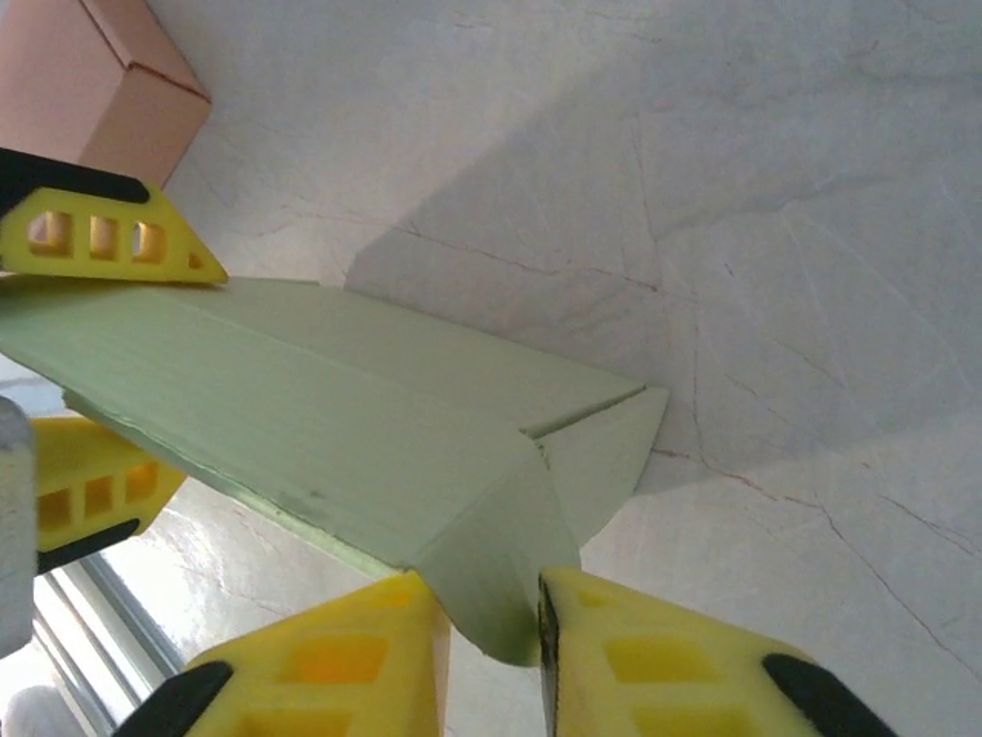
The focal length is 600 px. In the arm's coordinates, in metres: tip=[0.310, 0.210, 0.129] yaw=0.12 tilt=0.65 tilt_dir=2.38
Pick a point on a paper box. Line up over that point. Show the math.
Paper box: at (454, 453)
Where the gripper would land: (493, 598)
Offset right in the picture ≈ -0.007 m
Offset up in the picture ≈ 0.022 m
Picture right, in the arm's axes = (cos(yaw), sin(yaw)) = (cos(0.12), sin(0.12)) = (0.993, 0.120)
Picture up, in the arm's axes = (-sin(yaw), cos(yaw)) = (-0.120, 0.993)
Move = offset right × picture right + offset up × picture up = -0.007 × (0.993, 0.120) + 0.022 × (-0.120, 0.993) = (-0.010, 0.021) m
New position = tip + move = (0.310, 0.210) + (-0.010, 0.021) = (0.300, 0.231) m
Length of the move = √((-0.010)² + 0.021²) = 0.023 m
Already lined up (within 0.02 m)? 0.023 ≥ 0.02, so no
